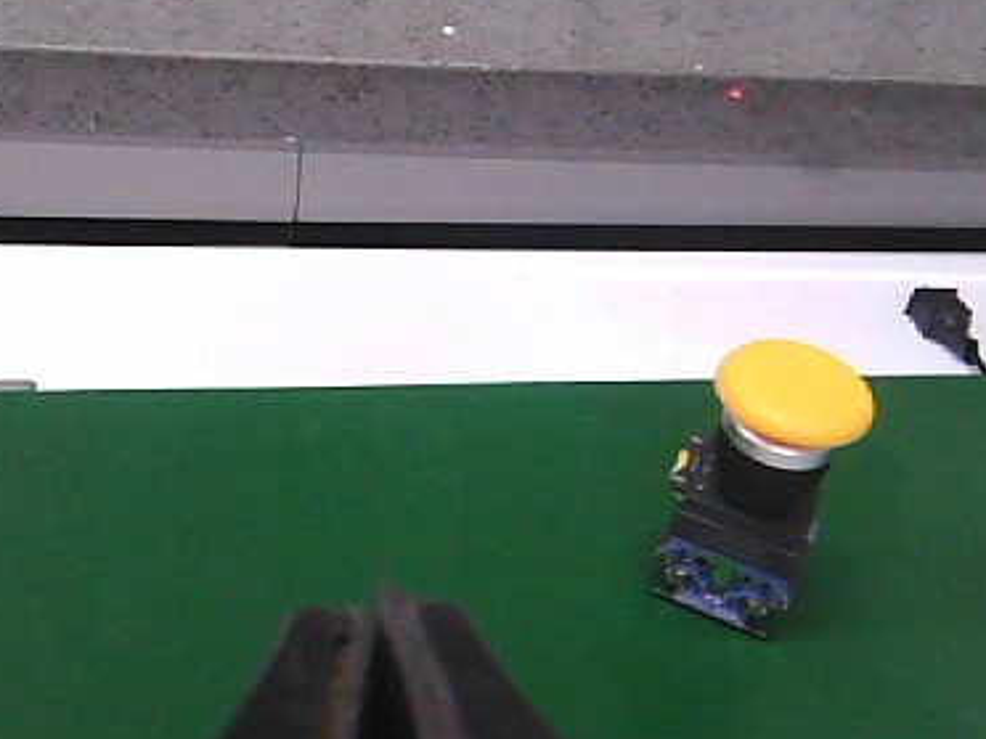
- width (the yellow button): 3.9 cm.
